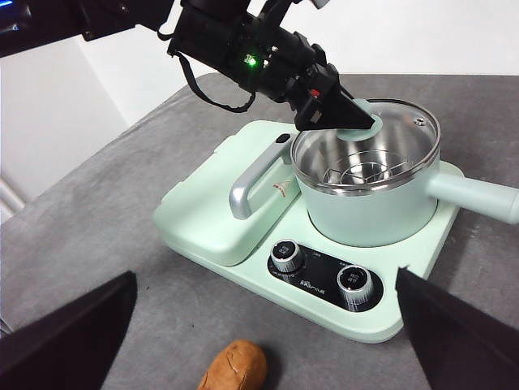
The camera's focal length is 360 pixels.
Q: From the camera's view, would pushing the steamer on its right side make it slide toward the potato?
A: yes
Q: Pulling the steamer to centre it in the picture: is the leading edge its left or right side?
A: left
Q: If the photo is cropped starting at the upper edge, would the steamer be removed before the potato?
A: yes
